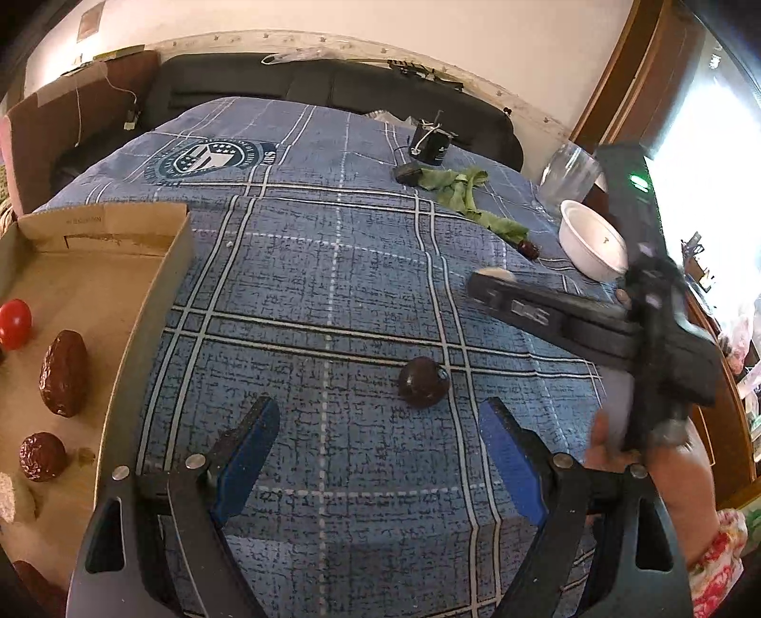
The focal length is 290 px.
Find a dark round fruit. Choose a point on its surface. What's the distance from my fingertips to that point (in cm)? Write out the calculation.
Where the fingertips would meet: pixel (378, 396), depth ≈ 13.1 cm
Dark round fruit: pixel (424, 381), depth ≈ 14.3 cm
Forward = object depth - fingertip depth = 14.3 - 13.1 = 1.2 cm
Right of the fingertips ≈ 2.3 cm
Down from the fingertips ≈ -0.4 cm
Distance = sqrt(forward^2 + right^2 + down^2) = sqrt(1.2^2 + 2.3^2 + (-0.4)^2) = 2.6 cm
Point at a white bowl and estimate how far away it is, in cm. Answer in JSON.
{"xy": [609, 249], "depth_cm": 34.7}
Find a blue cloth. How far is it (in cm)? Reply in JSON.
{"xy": [328, 273], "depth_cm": 18.7}
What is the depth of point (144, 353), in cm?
9.9
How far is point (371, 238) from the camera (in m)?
0.22
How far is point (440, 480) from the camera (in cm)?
12.5
